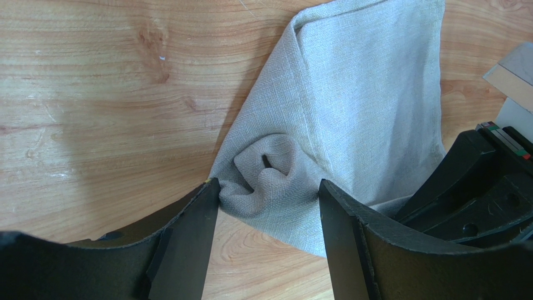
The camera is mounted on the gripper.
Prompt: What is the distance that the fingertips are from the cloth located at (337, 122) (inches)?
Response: 3.2 in.

